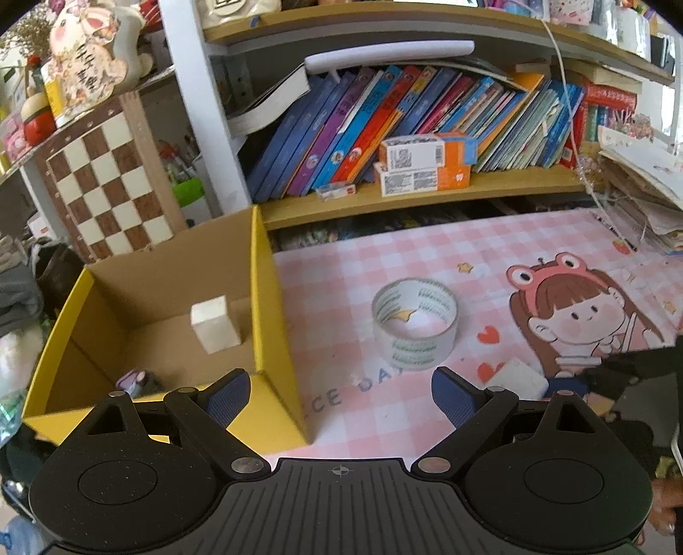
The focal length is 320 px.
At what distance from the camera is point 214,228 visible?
0.321 metres

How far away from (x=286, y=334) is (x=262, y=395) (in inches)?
5.76

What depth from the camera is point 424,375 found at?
0.282 m

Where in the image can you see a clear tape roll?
[415,322]

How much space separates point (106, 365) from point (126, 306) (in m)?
0.085

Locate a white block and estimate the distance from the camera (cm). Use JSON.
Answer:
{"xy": [216, 325], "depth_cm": 30.6}

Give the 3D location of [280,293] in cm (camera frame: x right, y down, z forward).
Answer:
(-7.1, -0.2, 35.9)

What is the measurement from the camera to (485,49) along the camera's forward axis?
42.4 centimetres

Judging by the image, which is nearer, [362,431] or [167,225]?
[362,431]

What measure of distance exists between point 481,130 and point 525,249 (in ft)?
0.723

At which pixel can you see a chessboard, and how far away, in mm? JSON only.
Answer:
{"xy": [111, 184], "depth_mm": 262}

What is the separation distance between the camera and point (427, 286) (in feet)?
1.032

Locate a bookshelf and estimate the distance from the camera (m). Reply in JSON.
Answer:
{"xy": [423, 192], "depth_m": 0.460}

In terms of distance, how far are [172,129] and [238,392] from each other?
2.137 ft

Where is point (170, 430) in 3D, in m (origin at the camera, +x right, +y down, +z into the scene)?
(-0.052, 0.041, 0.080)

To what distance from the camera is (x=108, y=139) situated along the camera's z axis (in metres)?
0.229

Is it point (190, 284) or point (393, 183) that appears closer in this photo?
point (190, 284)

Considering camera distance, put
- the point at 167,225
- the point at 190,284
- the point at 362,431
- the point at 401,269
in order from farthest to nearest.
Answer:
1. the point at 401,269
2. the point at 190,284
3. the point at 167,225
4. the point at 362,431

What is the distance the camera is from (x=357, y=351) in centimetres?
31.4

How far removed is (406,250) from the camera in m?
0.424

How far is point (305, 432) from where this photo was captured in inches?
9.57

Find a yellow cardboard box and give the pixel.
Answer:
[273, 308]
